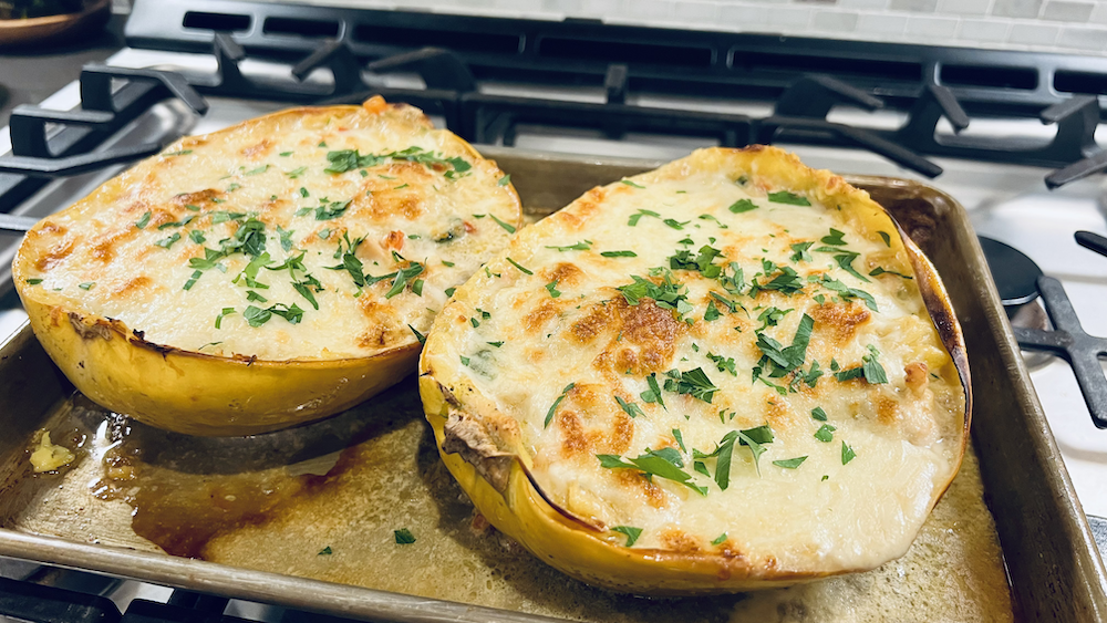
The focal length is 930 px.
[request] How far from the stuffed spaghetti squash half located at (703, 381) is the metal burner cap located at (1011, 272)? Reply in plain English.
[reply] Estimated: 167 millimeters.
[request] Test: the stuffed spaghetti squash half located at (703, 381) width greater than 300 millimeters? True or false?
[reply] False.
[request] closest to cam between the metal burner cap and the stuffed spaghetti squash half located at (703, 381)? Reply in plain English.
[reply] Closer: the stuffed spaghetti squash half
